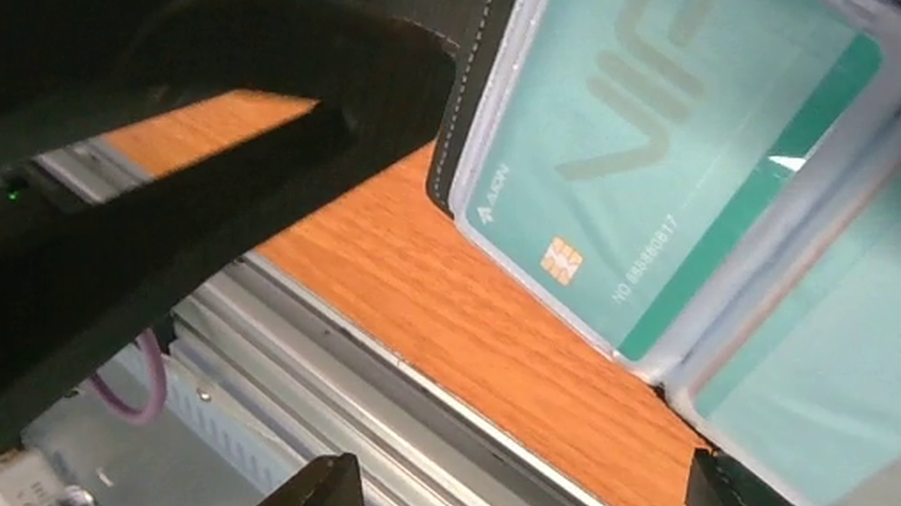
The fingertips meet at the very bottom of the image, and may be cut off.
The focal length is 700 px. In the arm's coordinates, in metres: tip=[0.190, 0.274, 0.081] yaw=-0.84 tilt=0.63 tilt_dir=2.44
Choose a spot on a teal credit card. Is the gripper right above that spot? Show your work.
Teal credit card: at (685, 79)
Where the gripper would land: (706, 290)
Error right in the image ≈ -0.009 m
Error up in the image ≈ 0.041 m
Image right, in the arm's axes = (cos(yaw), sin(yaw)) = (cos(-0.84), sin(-0.84)) = (0.667, -0.745)
Image up, in the arm's axes = (-sin(yaw), cos(yaw)) = (0.745, 0.667)
Move = error right × image right + error up × image up = -0.009 × (0.667, -0.745) + 0.041 × (0.745, 0.667) = (0.025, 0.034) m
New position = tip + move = (0.190, 0.274) + (0.025, 0.034) = (0.215, 0.308) m
Distance to move = √(0.025² + 0.034²) = 0.042 m
Lined up (within 0.02 m)? 0.042 ≥ 0.02, so no
